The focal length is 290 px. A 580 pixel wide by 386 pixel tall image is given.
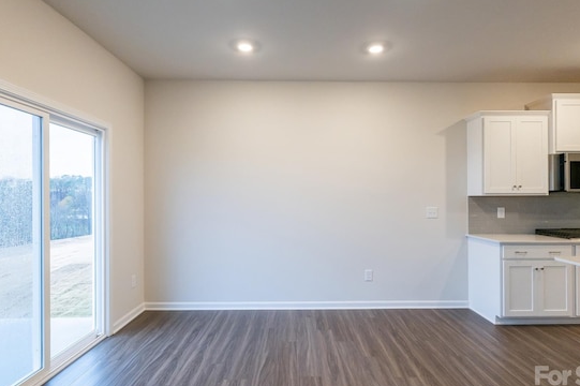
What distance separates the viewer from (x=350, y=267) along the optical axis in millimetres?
3515

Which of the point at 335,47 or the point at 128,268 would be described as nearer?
the point at 335,47

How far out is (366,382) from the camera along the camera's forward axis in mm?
2078

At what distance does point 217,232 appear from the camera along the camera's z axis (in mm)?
3571

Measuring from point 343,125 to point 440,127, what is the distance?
1194mm

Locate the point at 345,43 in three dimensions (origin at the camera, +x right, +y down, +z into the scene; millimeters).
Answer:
(516, -1358, 2666)

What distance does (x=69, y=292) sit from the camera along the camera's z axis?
2.58m

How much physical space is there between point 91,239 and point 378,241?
3.07m

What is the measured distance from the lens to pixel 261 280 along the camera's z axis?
353 centimetres

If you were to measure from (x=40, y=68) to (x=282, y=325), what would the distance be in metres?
2.99

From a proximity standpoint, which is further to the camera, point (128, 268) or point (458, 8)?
point (128, 268)

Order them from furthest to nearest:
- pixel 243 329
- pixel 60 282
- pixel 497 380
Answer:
pixel 243 329 > pixel 60 282 > pixel 497 380

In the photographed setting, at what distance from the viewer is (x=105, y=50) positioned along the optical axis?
2918 mm

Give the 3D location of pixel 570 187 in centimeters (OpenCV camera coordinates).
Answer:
(309, -6, 306)

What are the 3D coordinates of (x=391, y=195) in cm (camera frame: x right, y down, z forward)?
(126, 4, 353)

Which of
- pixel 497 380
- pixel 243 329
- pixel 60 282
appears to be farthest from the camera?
pixel 243 329

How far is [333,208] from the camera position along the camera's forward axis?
11.6 feet

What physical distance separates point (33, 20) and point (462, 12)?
10.2 feet

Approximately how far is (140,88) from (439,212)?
3895 mm

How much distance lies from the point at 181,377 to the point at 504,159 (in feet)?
12.6

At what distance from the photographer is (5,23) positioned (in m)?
1.95

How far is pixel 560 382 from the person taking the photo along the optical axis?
202 cm

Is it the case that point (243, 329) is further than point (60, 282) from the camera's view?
Yes
